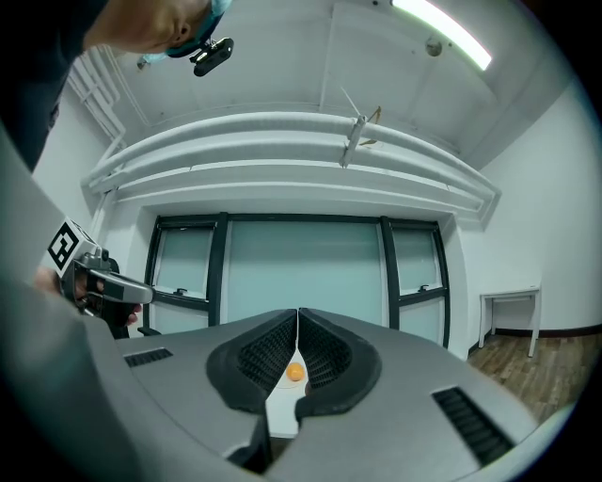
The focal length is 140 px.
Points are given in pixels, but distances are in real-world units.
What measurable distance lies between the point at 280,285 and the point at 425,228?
187.2 centimetres

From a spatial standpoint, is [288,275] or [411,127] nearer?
[288,275]

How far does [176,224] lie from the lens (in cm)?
131.4

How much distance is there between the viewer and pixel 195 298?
1124 millimetres

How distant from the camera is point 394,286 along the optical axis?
1225 mm

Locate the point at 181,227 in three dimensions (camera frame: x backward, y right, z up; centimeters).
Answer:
(-131.7, -134.1, 12.3)

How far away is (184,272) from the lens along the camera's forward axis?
123.5cm

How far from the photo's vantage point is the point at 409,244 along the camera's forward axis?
1.466 m

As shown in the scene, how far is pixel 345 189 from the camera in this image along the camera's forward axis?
1.212 meters

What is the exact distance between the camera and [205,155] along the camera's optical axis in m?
0.872

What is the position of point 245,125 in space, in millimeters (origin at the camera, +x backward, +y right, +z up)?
(-697, -331, 682)

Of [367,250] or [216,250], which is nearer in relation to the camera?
[216,250]

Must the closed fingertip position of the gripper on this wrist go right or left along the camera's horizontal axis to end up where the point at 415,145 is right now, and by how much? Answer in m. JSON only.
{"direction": "right", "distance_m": 0.851}

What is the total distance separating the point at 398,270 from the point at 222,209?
77.47 inches

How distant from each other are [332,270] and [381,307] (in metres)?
0.652

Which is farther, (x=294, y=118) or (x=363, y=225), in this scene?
(x=363, y=225)

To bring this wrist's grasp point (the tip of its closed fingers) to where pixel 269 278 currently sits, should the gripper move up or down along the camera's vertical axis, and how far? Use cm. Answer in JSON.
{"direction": "down", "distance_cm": 32.5}

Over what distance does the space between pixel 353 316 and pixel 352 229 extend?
0.901 metres

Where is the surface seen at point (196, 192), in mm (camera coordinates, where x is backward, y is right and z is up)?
(-1132, -987, 433)

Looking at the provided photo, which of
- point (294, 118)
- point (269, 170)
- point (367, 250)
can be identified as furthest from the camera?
point (367, 250)

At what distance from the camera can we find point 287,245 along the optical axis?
4.612 ft

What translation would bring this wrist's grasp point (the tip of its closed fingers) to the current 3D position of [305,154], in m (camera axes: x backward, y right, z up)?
(-0.845, 0.040, 0.663)

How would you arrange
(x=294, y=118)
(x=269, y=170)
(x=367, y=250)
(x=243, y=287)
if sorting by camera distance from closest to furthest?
(x=294, y=118)
(x=269, y=170)
(x=243, y=287)
(x=367, y=250)

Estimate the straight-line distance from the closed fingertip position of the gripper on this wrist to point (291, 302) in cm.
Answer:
126.8

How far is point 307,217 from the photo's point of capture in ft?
4.745

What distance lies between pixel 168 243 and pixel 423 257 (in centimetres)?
307.0

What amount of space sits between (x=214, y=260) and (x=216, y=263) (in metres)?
0.034
